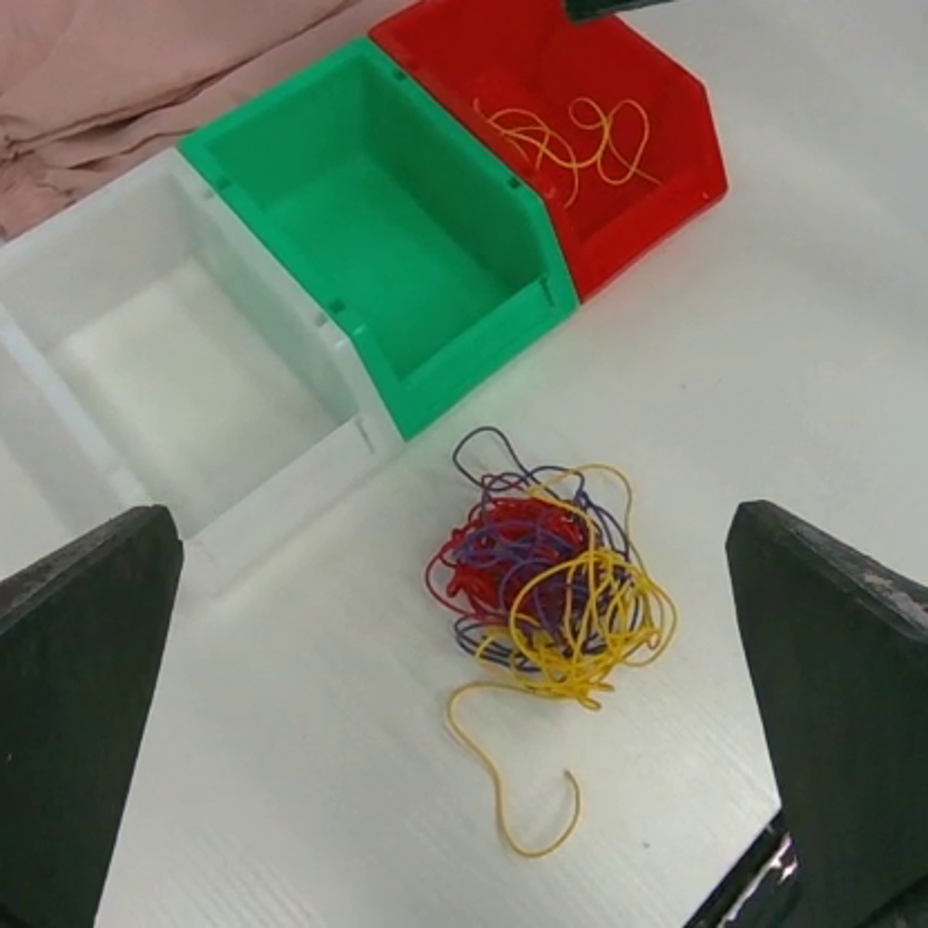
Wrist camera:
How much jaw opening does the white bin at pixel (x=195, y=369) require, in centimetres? 11.8 centimetres
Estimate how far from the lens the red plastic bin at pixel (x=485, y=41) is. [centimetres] 57.8 centimetres
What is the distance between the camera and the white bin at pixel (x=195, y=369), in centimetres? 50.7 centimetres
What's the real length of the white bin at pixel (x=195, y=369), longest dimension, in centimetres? 18.4 centimetres
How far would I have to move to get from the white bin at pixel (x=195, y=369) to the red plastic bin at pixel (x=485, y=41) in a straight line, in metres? 0.262 metres
